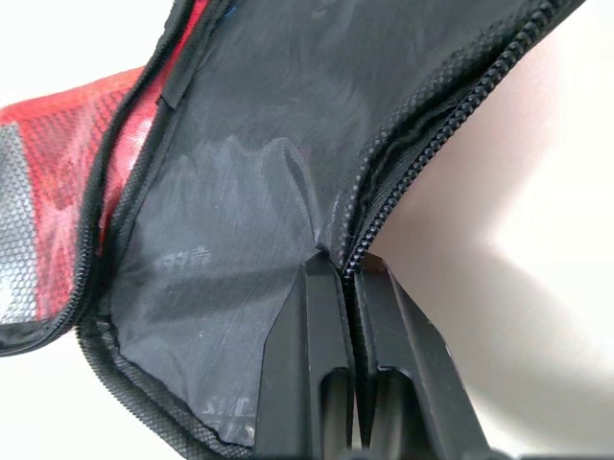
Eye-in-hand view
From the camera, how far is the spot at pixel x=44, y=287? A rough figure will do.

It's about 16 centimeters away.

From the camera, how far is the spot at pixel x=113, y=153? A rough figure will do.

It's about 16 centimeters away.

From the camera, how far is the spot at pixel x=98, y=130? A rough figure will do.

It's about 17 centimeters away.

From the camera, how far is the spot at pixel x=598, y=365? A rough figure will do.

It's about 10 centimeters away.

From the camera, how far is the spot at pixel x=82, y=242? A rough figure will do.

It's about 15 centimeters away.

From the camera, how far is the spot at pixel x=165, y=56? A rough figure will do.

It's about 16 centimeters away.

